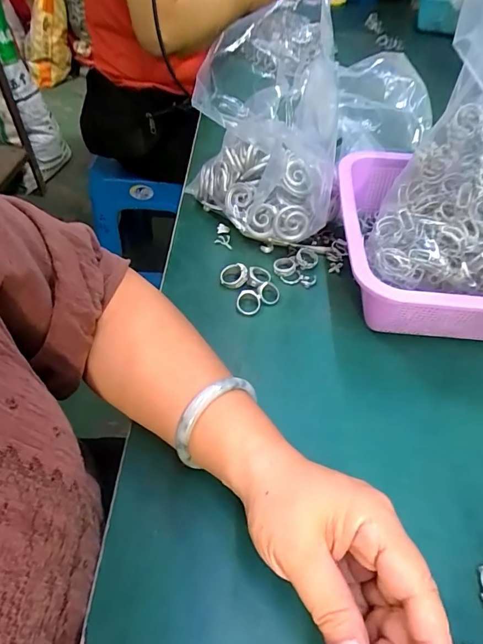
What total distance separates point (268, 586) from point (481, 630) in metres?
0.13

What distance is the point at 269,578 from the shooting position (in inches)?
10.35

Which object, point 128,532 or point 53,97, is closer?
point 128,532

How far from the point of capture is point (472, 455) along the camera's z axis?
1.053 feet

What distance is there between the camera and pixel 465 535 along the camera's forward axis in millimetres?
284

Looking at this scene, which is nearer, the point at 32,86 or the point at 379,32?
the point at 379,32

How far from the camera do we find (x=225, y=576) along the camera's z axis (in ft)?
0.87

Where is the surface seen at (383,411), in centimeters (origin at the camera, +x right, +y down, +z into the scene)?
(11.5, 7.3, 33.3)

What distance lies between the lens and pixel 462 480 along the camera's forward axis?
309mm

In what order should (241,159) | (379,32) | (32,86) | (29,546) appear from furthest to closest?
(32,86)
(379,32)
(241,159)
(29,546)

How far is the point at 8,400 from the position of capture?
0.20 m

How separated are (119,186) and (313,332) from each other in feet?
2.66

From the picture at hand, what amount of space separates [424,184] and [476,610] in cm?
32.8

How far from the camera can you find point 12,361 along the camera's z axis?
0.734 feet

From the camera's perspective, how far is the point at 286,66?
0.36 metres

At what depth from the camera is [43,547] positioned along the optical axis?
0.20 metres

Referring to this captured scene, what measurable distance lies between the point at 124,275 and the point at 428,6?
98.1cm

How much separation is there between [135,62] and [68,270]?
0.69m

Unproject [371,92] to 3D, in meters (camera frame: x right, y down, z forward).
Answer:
(0.185, -0.324, 0.582)

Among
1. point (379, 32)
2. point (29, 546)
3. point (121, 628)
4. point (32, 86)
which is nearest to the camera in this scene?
point (29, 546)

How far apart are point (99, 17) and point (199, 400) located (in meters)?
0.80

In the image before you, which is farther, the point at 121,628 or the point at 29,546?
the point at 121,628

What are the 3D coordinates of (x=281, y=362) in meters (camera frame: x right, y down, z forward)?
(0.035, 0.036, 0.364)
